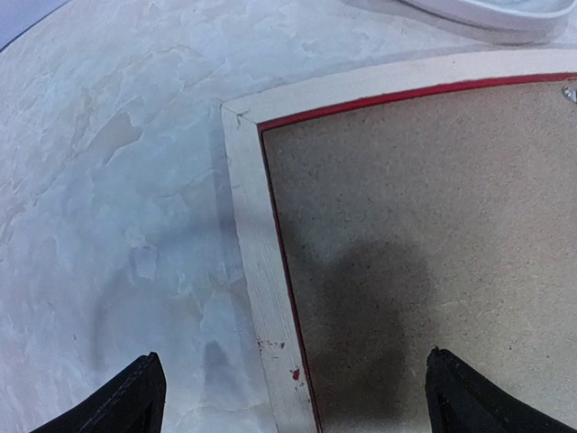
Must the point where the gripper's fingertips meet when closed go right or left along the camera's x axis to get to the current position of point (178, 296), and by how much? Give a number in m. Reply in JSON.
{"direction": "left", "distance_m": 0.054}

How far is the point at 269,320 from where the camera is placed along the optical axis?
0.11 meters

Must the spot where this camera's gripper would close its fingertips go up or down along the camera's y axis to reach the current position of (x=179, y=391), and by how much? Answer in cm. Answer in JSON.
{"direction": "down", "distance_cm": 3.4}

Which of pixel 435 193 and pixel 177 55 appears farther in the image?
pixel 177 55

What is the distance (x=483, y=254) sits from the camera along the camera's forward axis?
0.11 metres

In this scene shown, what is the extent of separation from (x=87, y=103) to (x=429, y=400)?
24.6 centimetres

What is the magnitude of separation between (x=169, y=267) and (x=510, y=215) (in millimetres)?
156

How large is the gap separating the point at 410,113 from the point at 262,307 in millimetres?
101

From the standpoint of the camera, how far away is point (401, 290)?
0.12 m

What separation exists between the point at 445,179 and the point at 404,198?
20 mm

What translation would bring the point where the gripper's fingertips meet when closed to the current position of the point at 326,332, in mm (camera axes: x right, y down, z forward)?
(13, -6, 23)

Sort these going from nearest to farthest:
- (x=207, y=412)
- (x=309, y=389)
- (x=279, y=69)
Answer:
1. (x=309, y=389)
2. (x=207, y=412)
3. (x=279, y=69)

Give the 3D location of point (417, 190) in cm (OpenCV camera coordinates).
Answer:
(5.1, -1.1, 12.0)

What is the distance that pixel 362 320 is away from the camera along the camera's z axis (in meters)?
0.12

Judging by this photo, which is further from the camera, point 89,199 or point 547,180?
point 89,199

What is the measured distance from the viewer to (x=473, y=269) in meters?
0.11

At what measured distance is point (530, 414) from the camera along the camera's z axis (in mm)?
48

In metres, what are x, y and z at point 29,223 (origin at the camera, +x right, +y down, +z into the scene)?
(-0.179, 0.004, 0.168)

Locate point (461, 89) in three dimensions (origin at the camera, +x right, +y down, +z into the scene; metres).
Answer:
(0.079, -0.058, 0.123)

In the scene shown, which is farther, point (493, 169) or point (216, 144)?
point (216, 144)

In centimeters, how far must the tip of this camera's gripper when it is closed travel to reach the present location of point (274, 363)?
1.7

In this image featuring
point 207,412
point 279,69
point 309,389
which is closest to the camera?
point 309,389

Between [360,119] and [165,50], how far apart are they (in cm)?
13.2

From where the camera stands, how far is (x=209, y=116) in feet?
0.51

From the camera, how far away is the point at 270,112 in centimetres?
12.8

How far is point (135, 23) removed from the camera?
0.18 metres

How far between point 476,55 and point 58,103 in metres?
0.27
